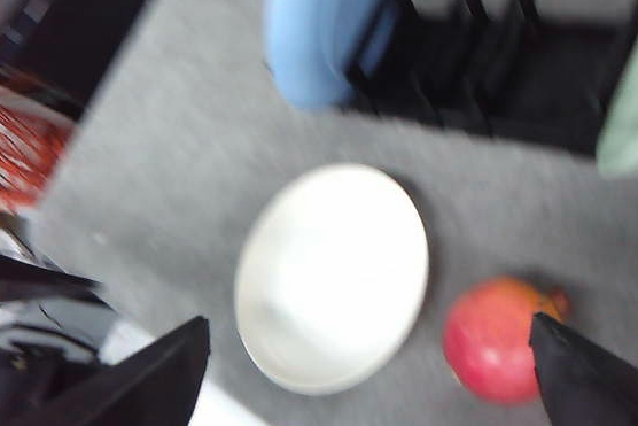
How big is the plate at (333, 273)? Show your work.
Physical size ~ 20.5 cm
Opposite edges: (331, 165), (331, 393)
Apparent size = 393 - 165 = 228 px
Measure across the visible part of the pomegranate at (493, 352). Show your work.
Physical size ~ 7.7 cm
Opposite edges: (477, 395), (521, 280)
Apparent size = sqrt((521 - 477)**2 + (395 - 280)**2) = 123 px
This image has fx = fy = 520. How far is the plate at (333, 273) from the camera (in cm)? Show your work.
Distance = focal length * physical size / apparent size = 520 * 20.5 / 228 = 46.8 cm
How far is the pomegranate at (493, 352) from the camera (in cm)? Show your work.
Distance = focal length * physical size / apparent size = 520 * 7.7 / 123 = 32.6 cm
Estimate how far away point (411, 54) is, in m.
0.511
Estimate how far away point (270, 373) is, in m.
0.443
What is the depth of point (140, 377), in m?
0.093
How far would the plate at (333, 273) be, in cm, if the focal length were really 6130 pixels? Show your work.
Distance = focal length * physical size / apparent size = 6130 * 20.5 / 228 = 551.2 cm
